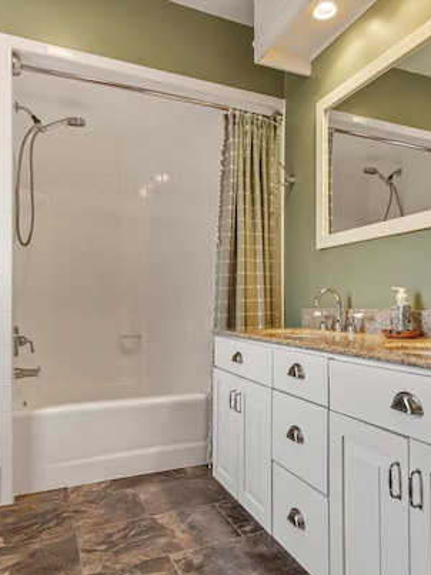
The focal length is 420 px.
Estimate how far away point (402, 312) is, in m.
1.587
